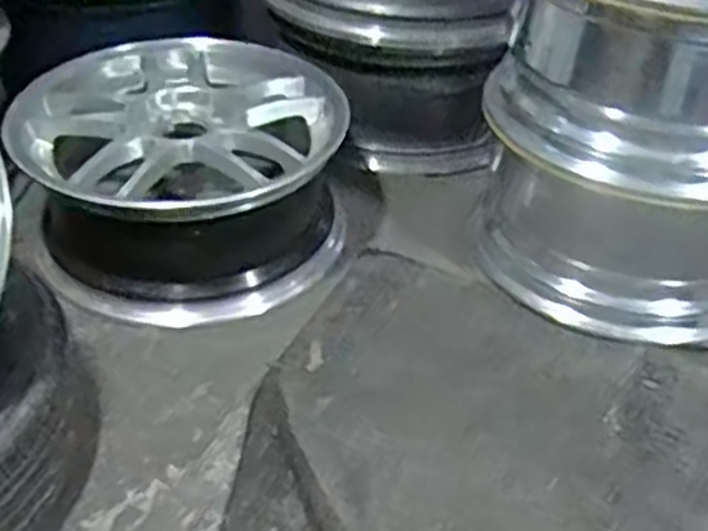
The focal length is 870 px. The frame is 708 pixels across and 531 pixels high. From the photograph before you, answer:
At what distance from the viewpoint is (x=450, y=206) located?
55.67 inches

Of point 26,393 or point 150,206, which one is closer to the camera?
point 26,393

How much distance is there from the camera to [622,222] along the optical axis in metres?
1.19

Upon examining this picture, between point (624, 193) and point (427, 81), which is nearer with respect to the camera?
point (624, 193)

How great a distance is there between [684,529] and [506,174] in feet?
1.86

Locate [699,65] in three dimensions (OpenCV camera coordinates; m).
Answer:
(0.408, -0.237, 1.009)

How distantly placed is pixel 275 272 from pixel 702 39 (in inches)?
24.41

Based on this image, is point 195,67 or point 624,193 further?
point 195,67

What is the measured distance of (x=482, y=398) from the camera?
105.1 centimetres

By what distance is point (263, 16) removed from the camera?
5.156 ft

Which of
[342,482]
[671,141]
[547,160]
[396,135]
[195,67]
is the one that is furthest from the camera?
[396,135]

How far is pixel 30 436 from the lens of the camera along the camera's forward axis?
84.3 centimetres

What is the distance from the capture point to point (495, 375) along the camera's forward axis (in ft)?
3.56

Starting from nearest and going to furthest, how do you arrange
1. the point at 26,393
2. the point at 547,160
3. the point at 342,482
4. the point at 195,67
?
the point at 26,393
the point at 342,482
the point at 547,160
the point at 195,67

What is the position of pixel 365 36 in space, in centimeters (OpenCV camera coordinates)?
(1.9, -37.6, 142.8)

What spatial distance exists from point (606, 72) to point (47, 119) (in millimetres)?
767

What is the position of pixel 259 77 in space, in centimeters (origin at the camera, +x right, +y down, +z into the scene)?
(-14.4, -28.8, 134.1)

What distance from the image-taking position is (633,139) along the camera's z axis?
3.660 feet

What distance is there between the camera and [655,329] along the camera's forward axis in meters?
1.17

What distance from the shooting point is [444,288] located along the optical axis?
1.23 meters

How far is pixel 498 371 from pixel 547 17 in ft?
1.47

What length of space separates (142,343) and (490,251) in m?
0.52

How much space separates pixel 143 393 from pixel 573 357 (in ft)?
1.80
